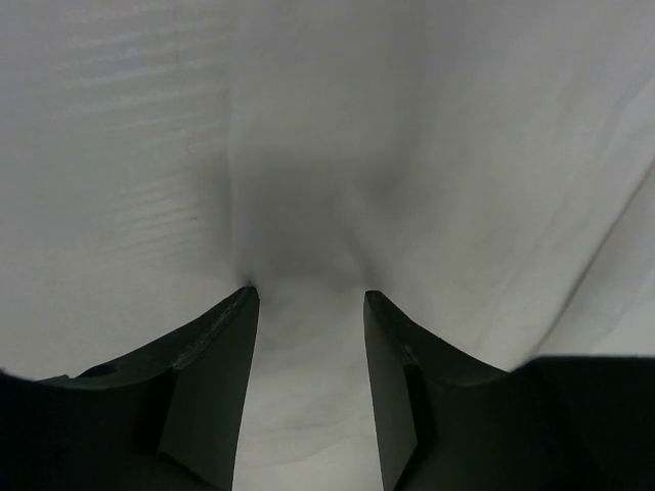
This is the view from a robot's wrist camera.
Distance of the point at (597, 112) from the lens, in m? 0.122 m.
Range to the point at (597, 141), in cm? 12.9 cm.
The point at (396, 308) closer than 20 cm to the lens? Yep.
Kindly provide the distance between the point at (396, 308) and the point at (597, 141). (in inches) 3.4 in.
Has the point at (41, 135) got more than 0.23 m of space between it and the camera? Nope.
